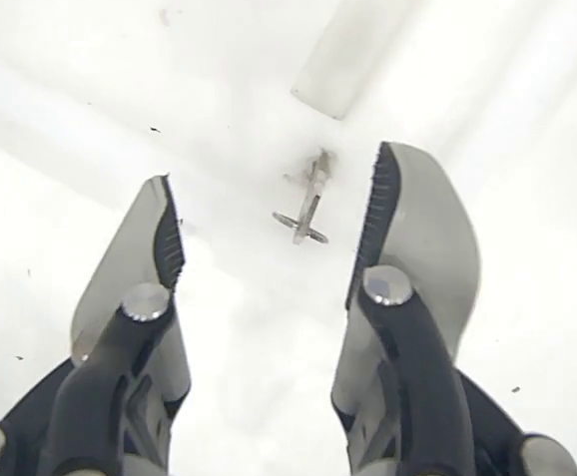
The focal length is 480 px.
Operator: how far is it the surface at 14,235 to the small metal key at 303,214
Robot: 14.0 centimeters
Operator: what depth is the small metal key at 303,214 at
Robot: 17.0 centimeters
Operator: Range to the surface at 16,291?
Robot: 22.7 centimeters
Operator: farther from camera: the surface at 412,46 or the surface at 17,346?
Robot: The surface at 17,346
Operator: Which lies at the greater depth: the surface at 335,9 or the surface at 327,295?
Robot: The surface at 327,295
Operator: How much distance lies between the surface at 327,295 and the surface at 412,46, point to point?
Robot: 11.6 centimeters
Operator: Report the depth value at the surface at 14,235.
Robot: 21.6 centimeters
